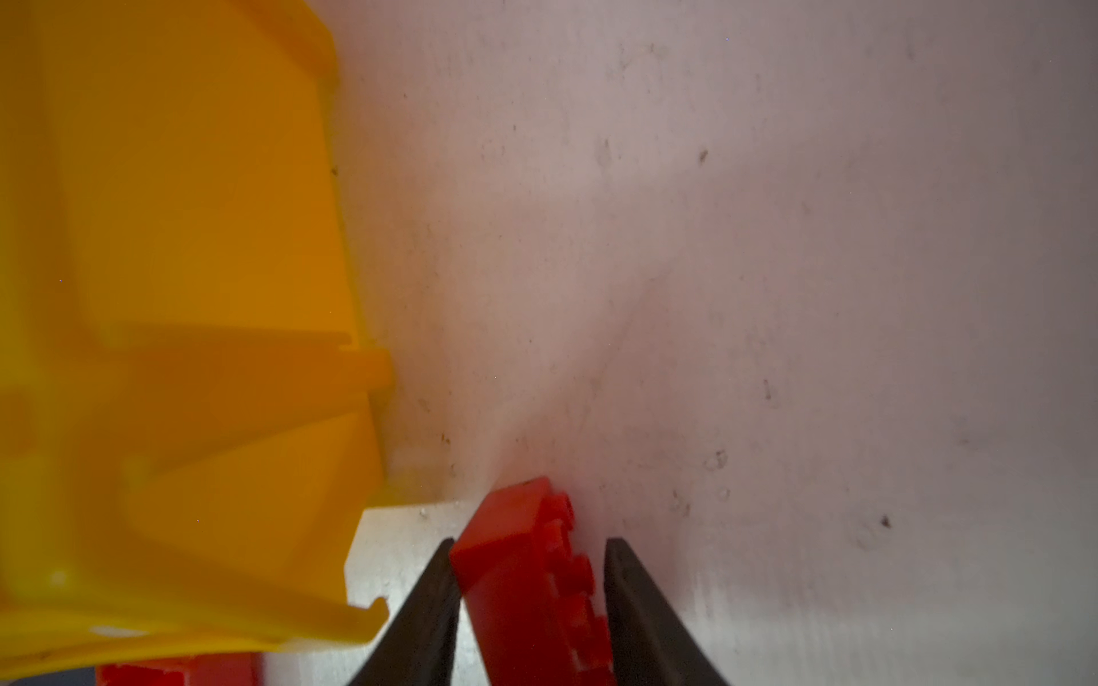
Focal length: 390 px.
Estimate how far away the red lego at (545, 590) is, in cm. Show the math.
Actual span ≈ 2.8 cm
Edge pixels: (469, 615), (593, 575)
Span in pixels = sqrt((593 - 469)^2 + (615 - 575)^2) = 130 px
Distance = focal length * actual span / span in pixels = 390 * 2.8 / 130 = 8.4 cm
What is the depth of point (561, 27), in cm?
10.4
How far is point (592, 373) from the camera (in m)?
0.107
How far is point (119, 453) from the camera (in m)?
0.045
